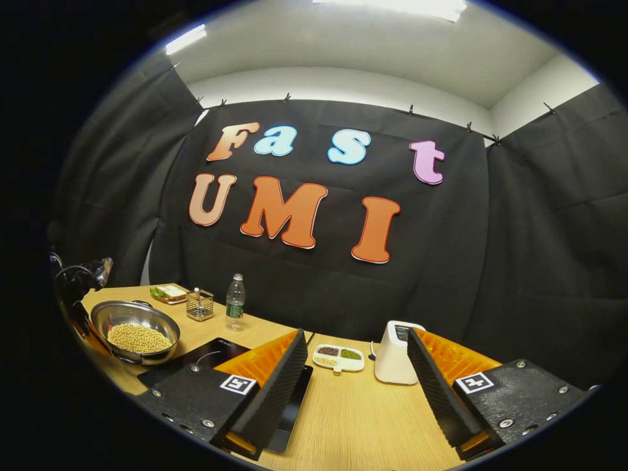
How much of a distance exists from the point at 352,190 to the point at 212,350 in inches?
30.23

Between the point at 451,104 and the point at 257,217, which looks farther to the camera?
the point at 451,104

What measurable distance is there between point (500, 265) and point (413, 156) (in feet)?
2.16

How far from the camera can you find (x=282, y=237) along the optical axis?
2.640ft

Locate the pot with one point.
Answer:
(135,339)

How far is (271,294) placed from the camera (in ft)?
2.66

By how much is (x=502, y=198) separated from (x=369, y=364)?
943 millimetres

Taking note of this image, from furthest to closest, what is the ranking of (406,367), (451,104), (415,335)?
1. (451,104)
2. (406,367)
3. (415,335)

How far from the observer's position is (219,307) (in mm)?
770

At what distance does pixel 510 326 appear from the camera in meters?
0.44

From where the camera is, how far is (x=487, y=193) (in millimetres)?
691

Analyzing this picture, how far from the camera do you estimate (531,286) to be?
1.338 feet

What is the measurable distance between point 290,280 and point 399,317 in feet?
1.51

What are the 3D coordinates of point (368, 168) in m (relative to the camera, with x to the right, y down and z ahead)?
(0.213, -0.314, 0.797)

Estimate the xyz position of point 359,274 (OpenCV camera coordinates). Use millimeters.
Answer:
(167, 166, 759)

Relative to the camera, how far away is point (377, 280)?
0.74m

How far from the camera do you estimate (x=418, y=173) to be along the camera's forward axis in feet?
2.51

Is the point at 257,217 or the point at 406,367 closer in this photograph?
the point at 406,367
